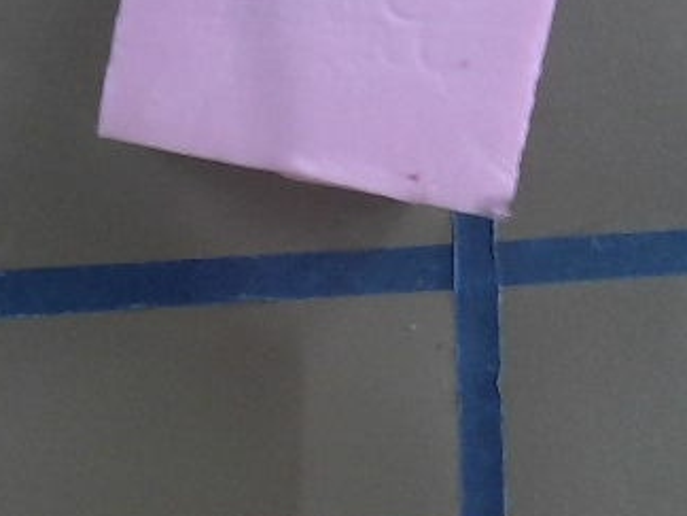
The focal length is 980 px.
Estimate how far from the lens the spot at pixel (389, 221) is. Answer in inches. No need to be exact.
8 inches.
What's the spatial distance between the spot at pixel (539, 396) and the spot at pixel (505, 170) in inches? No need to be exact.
3 inches.
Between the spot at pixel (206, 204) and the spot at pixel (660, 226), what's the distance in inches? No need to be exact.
4 inches.
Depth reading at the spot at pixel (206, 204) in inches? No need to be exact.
8 inches.
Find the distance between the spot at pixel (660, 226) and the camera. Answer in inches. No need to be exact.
8 inches.
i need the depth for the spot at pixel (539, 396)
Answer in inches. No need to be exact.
9 inches.
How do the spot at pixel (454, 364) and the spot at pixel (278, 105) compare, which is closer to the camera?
The spot at pixel (278, 105).
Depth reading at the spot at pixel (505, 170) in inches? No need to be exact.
6 inches.
